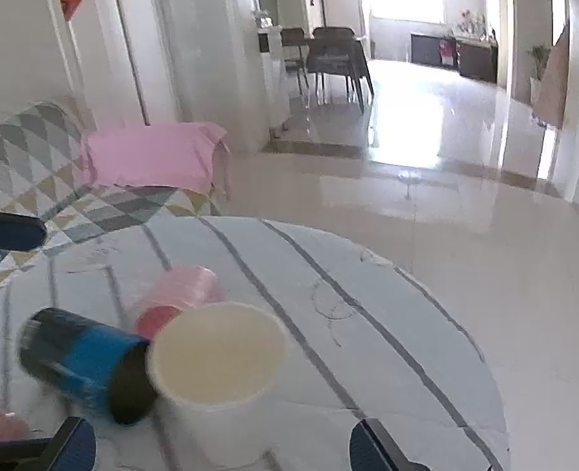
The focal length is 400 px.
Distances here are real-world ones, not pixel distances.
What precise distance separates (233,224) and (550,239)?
1971 millimetres

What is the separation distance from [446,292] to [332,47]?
10.446 feet

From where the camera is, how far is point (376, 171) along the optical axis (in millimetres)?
2472

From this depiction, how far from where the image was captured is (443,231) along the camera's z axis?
6.075 ft

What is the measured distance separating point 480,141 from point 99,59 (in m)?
2.915

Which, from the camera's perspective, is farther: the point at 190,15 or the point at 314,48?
the point at 314,48

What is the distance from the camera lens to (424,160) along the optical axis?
2.666 m

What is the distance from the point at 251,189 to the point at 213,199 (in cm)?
88.9

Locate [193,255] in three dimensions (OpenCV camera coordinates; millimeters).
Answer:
(-98, 20, 403)

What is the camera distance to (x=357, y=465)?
0.322ft

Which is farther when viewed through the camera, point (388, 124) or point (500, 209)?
point (388, 124)

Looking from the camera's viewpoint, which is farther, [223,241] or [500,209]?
[500,209]

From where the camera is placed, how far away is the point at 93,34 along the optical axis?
218.0 centimetres

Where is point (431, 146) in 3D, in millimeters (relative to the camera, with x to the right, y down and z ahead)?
(1089, -707, 2885)

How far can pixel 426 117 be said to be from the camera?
11.512 feet

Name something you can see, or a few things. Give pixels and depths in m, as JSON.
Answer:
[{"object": "pink cloth", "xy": [156, 154], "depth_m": 1.380}]

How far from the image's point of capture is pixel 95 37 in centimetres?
220.5

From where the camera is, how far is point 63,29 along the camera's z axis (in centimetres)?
153.5
